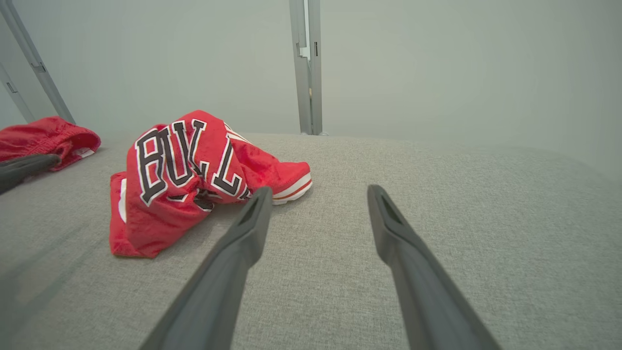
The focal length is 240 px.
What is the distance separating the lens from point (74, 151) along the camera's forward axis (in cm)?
41.2

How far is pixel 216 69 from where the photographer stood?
74.3cm

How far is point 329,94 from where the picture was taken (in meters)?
0.723

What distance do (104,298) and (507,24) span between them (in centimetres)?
85.9

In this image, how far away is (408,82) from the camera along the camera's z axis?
657mm

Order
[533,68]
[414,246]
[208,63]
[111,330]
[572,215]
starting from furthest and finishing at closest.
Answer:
[208,63], [533,68], [572,215], [111,330], [414,246]

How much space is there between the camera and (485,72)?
0.604 m

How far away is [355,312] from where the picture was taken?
0.594 feet

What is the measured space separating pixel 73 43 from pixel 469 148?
122.3 cm

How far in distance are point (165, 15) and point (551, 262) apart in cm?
96.9

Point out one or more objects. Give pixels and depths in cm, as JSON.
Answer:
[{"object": "crumpled red jersey", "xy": [146, 224], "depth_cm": 20.8}]

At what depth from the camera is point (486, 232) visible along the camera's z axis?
0.236m

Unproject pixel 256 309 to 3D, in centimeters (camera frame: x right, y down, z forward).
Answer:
(-4.2, 10.6, 18.6)

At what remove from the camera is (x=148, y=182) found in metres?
0.198

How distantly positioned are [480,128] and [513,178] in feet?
1.453

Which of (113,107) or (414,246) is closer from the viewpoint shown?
(414,246)

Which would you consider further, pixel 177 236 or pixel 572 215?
pixel 572 215

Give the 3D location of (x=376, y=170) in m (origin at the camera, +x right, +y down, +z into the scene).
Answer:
(0.092, -0.005, 0.336)
